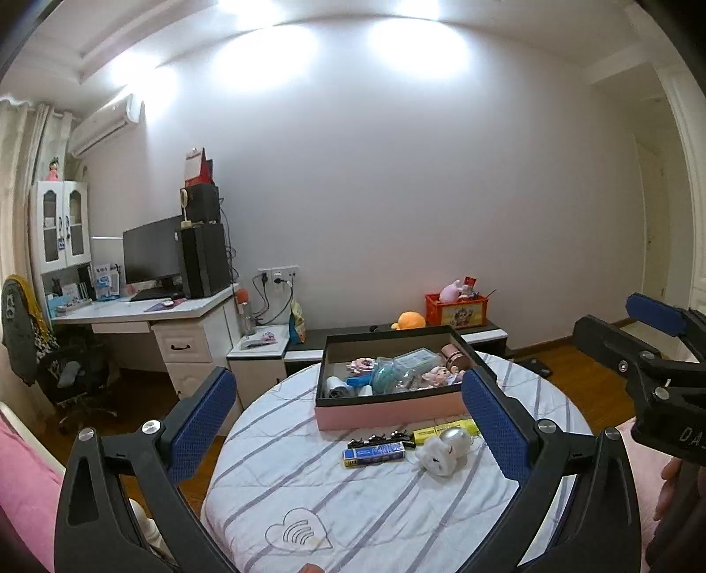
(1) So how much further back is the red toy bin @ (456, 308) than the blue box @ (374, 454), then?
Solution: about 3.6 feet
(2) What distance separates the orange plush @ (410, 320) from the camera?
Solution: about 4.3 feet
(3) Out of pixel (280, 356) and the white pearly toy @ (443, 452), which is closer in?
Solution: the white pearly toy @ (443, 452)
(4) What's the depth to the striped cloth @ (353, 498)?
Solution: about 0.8 feet
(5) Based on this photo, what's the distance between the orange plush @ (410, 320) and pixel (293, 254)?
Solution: about 2.4 feet
